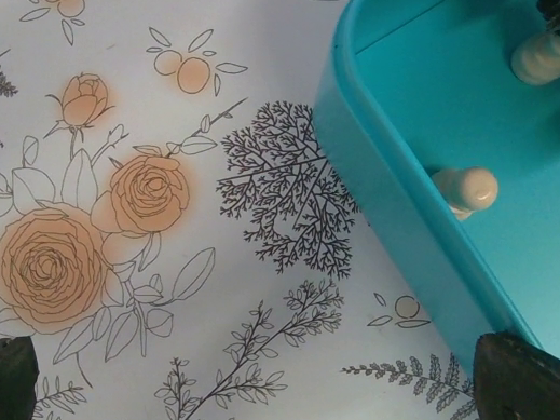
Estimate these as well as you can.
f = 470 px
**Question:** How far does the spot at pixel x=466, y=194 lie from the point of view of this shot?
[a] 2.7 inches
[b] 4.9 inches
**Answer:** [b]

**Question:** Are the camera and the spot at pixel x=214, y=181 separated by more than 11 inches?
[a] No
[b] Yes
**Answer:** [a]

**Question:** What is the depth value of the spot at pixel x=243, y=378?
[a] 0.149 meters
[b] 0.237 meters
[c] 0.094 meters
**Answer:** [a]

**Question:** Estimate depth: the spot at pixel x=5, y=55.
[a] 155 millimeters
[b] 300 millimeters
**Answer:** [a]

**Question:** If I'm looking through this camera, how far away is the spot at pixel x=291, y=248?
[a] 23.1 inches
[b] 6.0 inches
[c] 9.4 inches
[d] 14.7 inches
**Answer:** [b]

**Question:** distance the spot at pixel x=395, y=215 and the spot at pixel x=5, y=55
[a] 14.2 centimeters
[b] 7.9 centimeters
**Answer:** [a]

